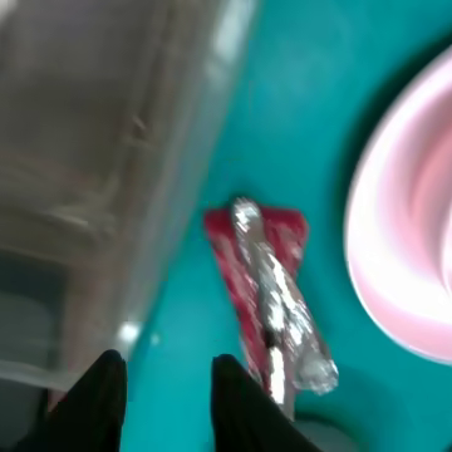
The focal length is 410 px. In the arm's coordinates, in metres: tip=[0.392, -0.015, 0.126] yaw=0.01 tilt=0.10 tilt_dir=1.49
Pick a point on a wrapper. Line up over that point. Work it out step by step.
Wrapper: at (269, 289)
Going straight down, the gripper lands at: (165, 208)
Gap right in the picture: about 0.052 m
Gap up in the picture: about -0.034 m
Picture right, in the arm's axes = (cos(yaw), sin(yaw)) = (cos(0.01), sin(0.01)) = (1.000, 0.010)
Picture up, in the arm's axes = (-sin(yaw), cos(yaw)) = (-0.010, 1.000)
Move = gap right * picture right + gap up * picture up = 0.052 * (1.000, 0.010) + (-0.034) * (-0.010, 1.000) = (0.052, -0.033) m
Target = tip + move = (0.392, -0.015) + (0.052, -0.033) = (0.444, -0.048) m
Length of the move = sqrt(0.052^2 + (-0.033)^2) = 0.062 m
Lined up before the move (within 0.02 m)? 0.062 >= 0.02, so no
